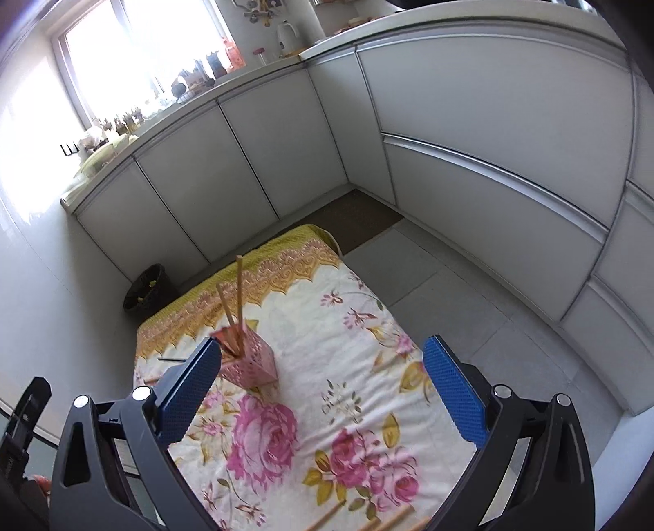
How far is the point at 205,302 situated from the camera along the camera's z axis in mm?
578

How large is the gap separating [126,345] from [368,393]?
36.45 inches

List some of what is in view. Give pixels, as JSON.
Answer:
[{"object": "dark-tipped chopstick", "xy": [172, 360]}]

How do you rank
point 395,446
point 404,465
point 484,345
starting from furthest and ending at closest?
point 484,345, point 395,446, point 404,465

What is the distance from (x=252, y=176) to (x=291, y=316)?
773 mm

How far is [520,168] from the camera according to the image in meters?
0.362

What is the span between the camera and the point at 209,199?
0.984 m

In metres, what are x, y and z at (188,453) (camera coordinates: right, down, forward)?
(-0.248, 0.339, 0.324)

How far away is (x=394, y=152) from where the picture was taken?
2.471 feet

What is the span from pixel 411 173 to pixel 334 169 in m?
0.525

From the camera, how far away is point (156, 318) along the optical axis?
61.3 centimetres

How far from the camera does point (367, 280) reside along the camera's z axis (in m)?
0.886

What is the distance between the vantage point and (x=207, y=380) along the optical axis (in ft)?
0.305

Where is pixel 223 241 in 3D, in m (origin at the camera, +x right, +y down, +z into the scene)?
(-0.469, -0.136, 1.124)

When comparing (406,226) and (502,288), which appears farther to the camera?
(406,226)

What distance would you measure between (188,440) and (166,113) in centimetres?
156.9

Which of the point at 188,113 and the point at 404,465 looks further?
the point at 188,113

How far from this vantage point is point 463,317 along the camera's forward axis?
662mm
